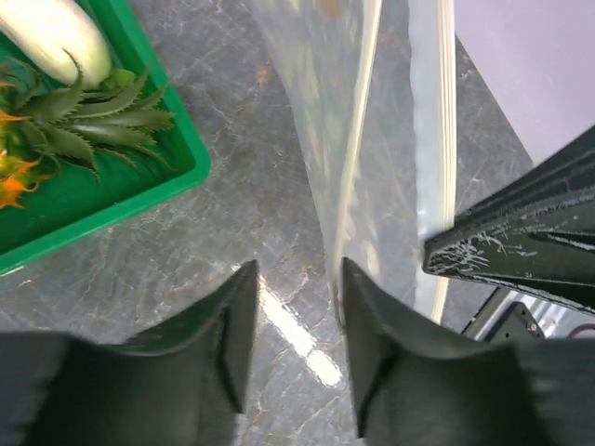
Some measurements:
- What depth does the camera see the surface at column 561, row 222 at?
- roughly 11.1 centimetres
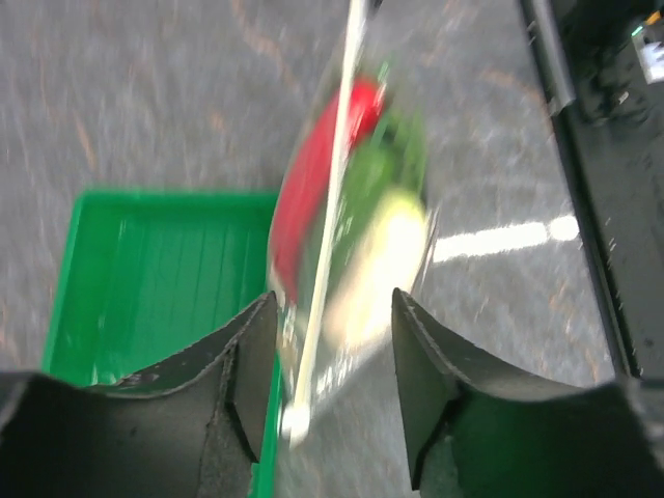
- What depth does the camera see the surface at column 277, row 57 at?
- roughly 49.5 centimetres
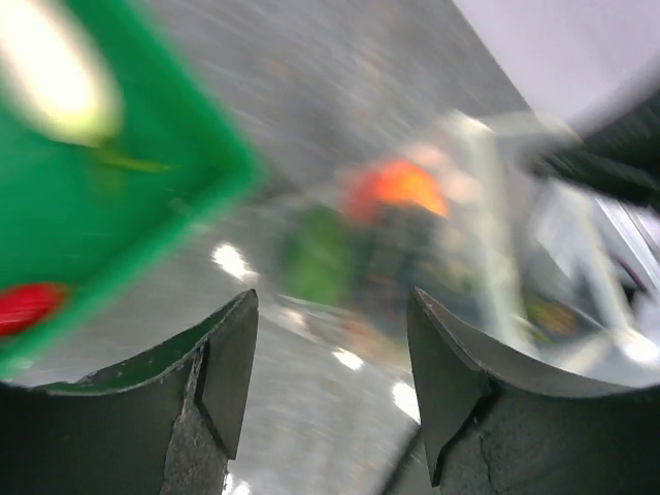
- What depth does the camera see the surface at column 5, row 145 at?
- roughly 30.2 centimetres
